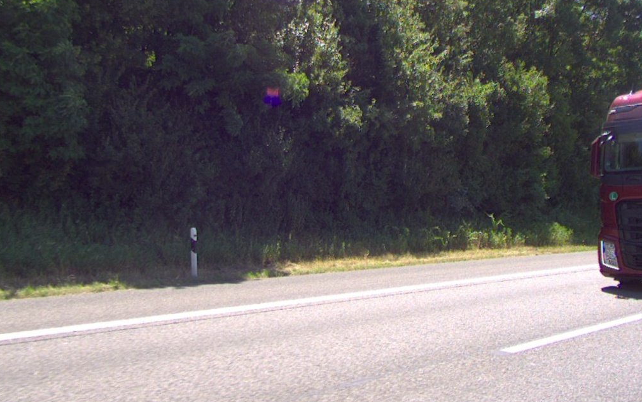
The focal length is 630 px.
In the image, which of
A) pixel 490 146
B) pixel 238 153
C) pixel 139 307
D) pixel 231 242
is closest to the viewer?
pixel 139 307

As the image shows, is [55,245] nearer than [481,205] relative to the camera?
Yes

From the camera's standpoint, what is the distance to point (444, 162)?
2365 centimetres

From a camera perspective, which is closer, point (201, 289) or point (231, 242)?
point (201, 289)

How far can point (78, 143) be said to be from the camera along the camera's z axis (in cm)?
1437

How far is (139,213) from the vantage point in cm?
1573

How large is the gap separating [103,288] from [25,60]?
574 centimetres

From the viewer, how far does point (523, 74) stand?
106 feet

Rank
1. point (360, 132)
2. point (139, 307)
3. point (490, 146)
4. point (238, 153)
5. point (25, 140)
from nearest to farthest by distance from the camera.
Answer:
point (139, 307), point (25, 140), point (238, 153), point (360, 132), point (490, 146)

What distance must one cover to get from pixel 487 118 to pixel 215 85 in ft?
44.3

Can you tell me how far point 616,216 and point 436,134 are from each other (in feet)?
38.2

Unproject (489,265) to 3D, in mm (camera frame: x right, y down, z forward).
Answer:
(4187, 1558, 16401)

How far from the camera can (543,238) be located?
1036 inches

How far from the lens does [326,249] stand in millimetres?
18019

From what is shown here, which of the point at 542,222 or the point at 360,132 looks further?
the point at 542,222

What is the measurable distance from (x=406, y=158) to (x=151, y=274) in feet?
42.0

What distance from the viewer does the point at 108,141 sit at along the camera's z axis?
554 inches

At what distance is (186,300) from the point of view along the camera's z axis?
9.52 metres

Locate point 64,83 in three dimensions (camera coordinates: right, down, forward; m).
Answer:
(-5.89, -2.61, 13.99)

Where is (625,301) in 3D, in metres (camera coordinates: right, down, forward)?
(4.72, 1.50, 10.44)

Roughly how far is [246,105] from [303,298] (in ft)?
30.3

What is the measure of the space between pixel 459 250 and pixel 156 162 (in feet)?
33.4

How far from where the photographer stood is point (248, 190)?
18.5 metres
